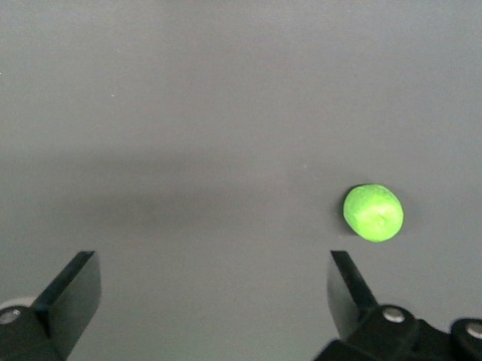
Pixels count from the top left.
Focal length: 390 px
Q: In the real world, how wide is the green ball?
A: 3.1 in
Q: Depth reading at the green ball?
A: 19.8 in
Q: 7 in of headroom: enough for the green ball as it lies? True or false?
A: true
